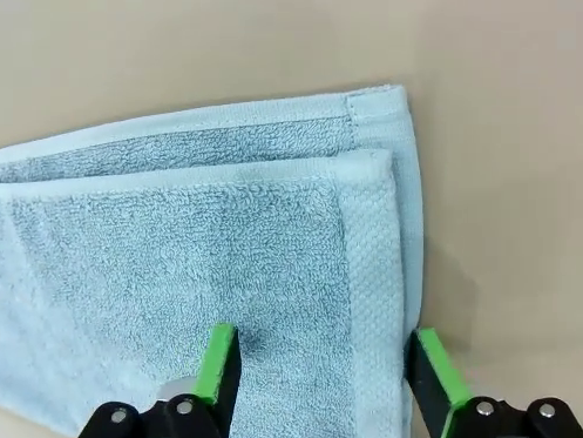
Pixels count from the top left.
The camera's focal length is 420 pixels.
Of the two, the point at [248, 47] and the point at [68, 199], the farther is the point at [68, 199].
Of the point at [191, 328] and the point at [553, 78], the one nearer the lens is the point at [553, 78].
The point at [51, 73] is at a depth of 6.2 inches.
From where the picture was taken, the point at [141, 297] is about 6.8 inches away.
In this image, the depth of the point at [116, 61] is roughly 5.7 inches.
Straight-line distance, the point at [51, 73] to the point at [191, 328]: 4.9 inches.
